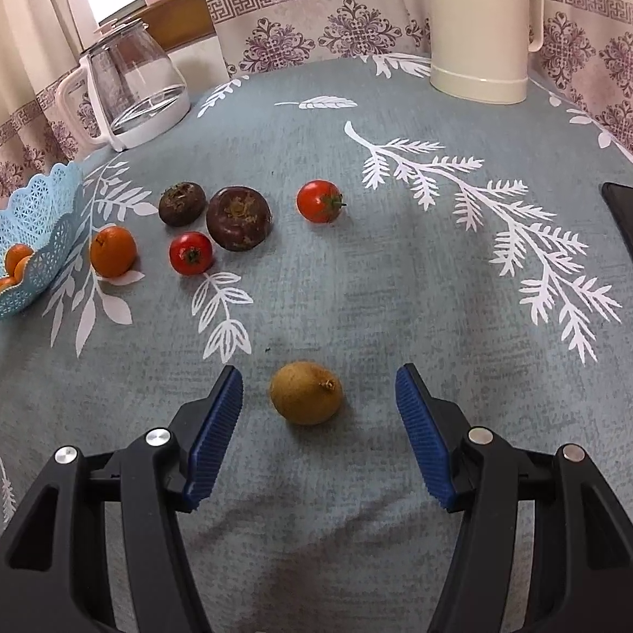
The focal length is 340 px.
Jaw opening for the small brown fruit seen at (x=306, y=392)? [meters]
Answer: 0.029
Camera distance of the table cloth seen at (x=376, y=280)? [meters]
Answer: 0.175
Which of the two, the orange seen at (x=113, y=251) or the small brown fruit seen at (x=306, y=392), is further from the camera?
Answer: orange
